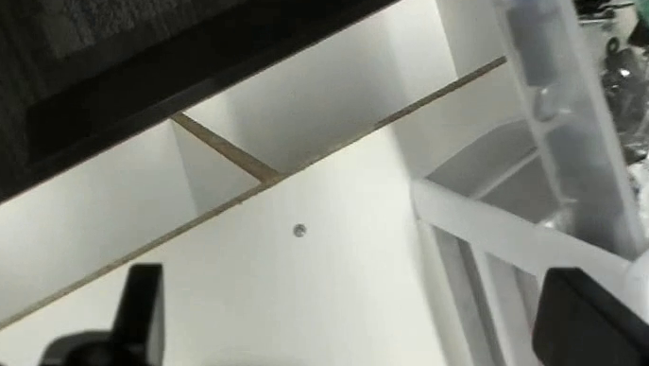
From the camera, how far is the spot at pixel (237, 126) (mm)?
678mm

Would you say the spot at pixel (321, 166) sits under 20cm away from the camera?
no

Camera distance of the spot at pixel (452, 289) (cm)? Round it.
45cm

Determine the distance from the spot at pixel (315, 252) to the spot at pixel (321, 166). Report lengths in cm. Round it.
5cm

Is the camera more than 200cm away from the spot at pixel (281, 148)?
no

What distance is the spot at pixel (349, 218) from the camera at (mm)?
422mm

